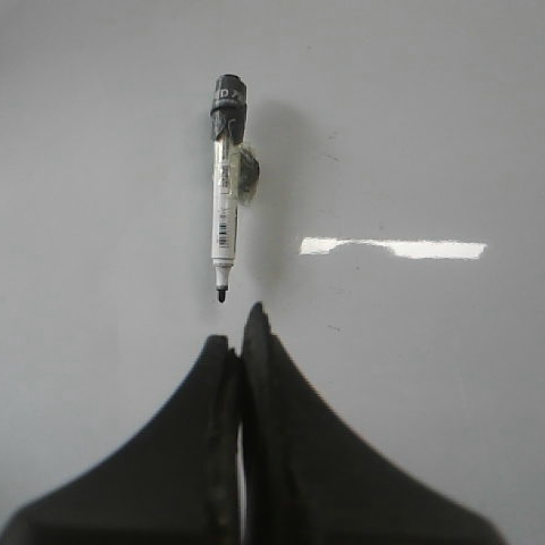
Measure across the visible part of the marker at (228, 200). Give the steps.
True size ≈ 12.2 cm
Edges: (228, 75), (228, 283)
Apparent size = 283 - 75 = 208 px
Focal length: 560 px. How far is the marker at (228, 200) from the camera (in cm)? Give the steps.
Distance = focal length * true size / apparent size = 560 * 12.2 / 208 = 32.8 cm
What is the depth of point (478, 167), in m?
0.355
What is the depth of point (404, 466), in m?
0.335
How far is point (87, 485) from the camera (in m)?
0.064
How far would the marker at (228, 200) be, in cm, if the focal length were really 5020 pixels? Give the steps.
Distance = focal length * true size / apparent size = 5020 * 12.2 / 208 = 294.4 cm
